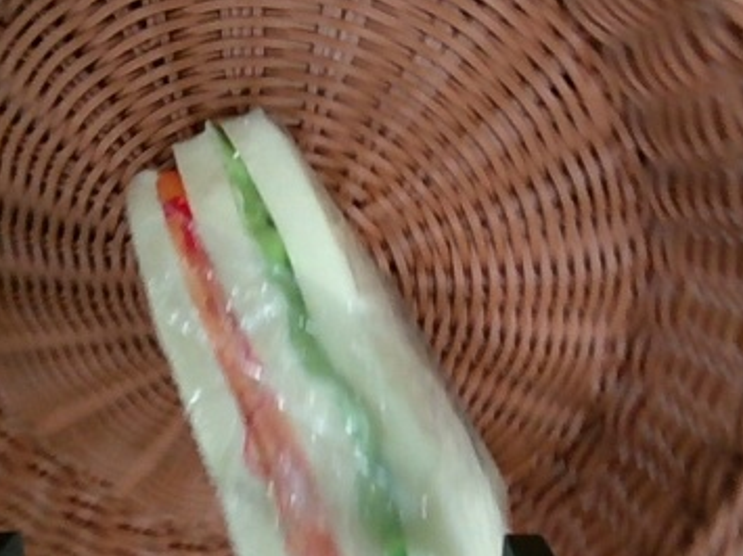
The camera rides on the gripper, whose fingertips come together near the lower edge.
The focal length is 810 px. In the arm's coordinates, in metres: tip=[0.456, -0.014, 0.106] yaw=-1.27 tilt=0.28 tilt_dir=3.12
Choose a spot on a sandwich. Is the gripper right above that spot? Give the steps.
Sandwich: at (350, 469)
Where the gripper would land: (282, 485)
Gap right in the image ≈ 0.015 m
Gap up in the image ≈ 0.003 m
Image right, in the arm's axes = (cos(yaw), sin(yaw)) = (cos(-1.27), sin(-1.27)) = (0.296, -0.955)
Image up, in the arm's axes = (-sin(yaw), cos(yaw)) = (0.955, 0.296)
Move = gap right × image right + gap up × image up = 0.015 × (0.296, -0.955) + 0.003 × (0.955, 0.296) = (0.007, -0.013) m
Goal = tip + move = (0.456, -0.014) + (0.007, -0.013) = (0.463, -0.027) m
Length of the move = √(0.007² + (-0.013)²) = 0.015 m
Lined up (within 0.02 m)? 0.015 < 0.02, so yes
